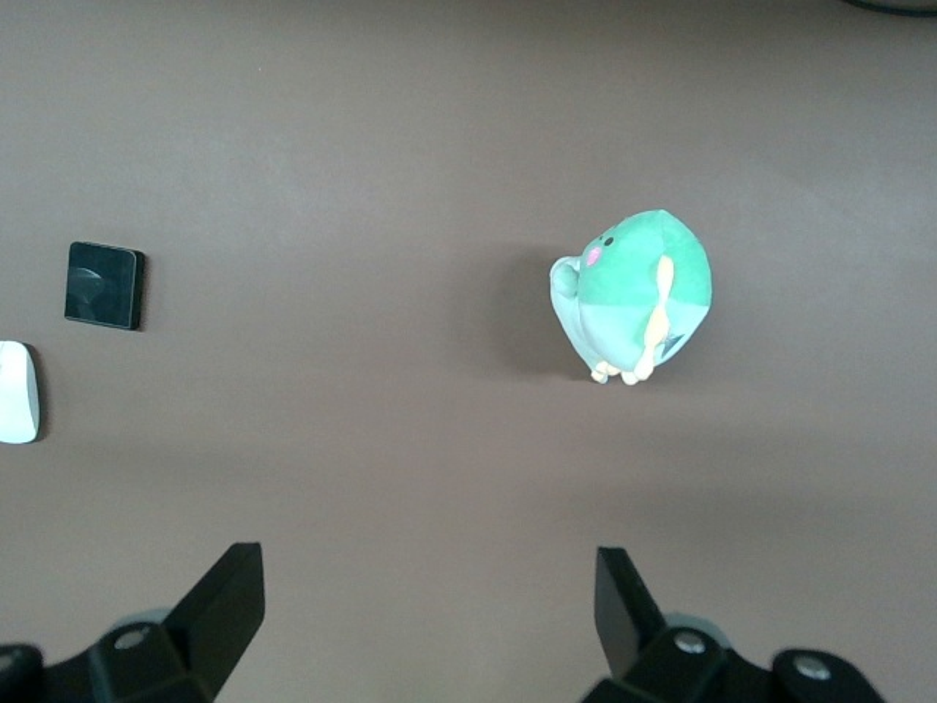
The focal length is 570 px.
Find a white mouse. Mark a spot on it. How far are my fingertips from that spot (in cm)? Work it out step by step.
Where the fingertips would meet: at (434, 560), depth ≈ 16.4 cm
White mouse: at (18, 372), depth ≈ 61.0 cm
Forward = object depth - fingertip depth = 61.0 - 16.4 = 44.6 cm
Right of the fingertips ≈ -48.3 cm
Down from the fingertips ≈ -3.9 cm
Distance = √(forward² + right² + down²) = √(44.6² + (-48.3)² + (-3.9)²) = 65.9 cm
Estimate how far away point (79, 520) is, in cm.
64.3
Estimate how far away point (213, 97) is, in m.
0.582
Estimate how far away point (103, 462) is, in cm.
63.4
